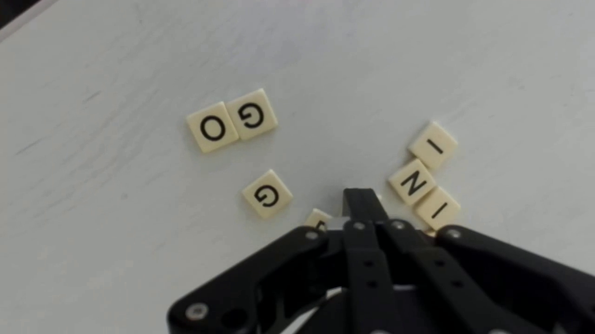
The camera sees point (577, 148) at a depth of 0.185m.
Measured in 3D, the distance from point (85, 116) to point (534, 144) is 0.222m.
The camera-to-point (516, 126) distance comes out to 0.178m.
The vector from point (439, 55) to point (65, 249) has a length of 0.204m.
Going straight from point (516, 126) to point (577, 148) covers 0.040m.
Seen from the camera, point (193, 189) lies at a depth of 0.166m.
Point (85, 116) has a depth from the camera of 0.152m.
